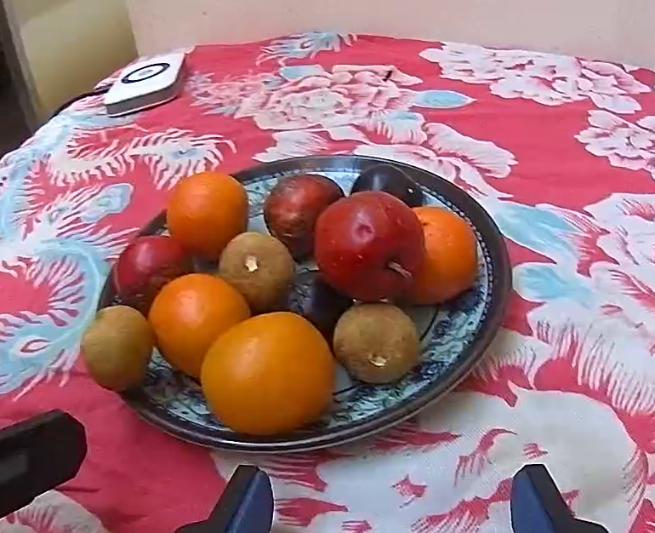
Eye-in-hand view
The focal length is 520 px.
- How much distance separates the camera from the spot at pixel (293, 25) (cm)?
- I'd say 44.3 cm.
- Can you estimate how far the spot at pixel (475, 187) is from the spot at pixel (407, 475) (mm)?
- I get 150 mm.
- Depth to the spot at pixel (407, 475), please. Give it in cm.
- Looks like 13.1 cm.
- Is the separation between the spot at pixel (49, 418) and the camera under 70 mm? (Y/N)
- N
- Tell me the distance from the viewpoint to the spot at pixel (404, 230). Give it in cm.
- I'd say 14.0 cm.
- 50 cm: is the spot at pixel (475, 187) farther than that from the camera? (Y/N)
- N
